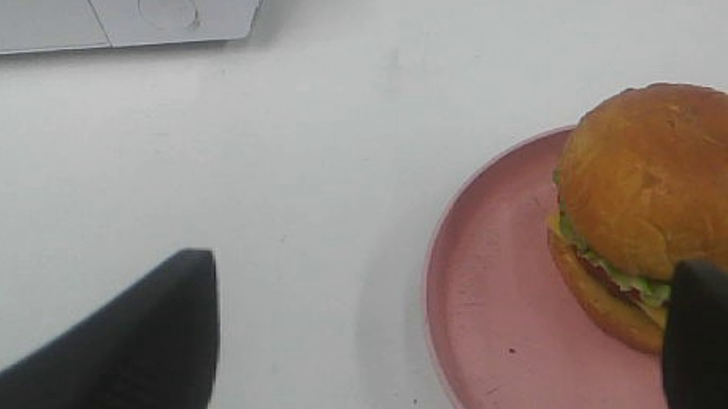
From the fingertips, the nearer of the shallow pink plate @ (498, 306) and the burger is the burger.
